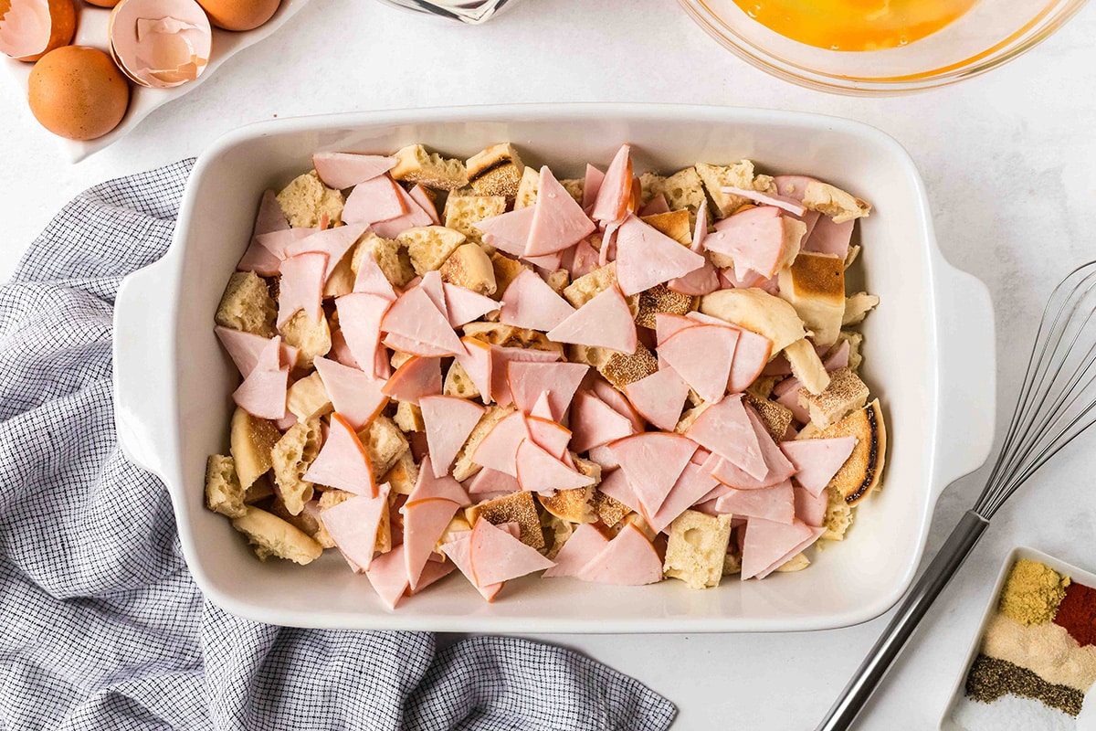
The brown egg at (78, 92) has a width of 1.7 inches.
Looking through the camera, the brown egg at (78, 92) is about 24.5 inches away.
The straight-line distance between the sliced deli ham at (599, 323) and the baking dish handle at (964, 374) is 6.1 inches.
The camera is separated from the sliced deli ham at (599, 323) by 22.8 inches.
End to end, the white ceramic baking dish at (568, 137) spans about 15.1 inches.
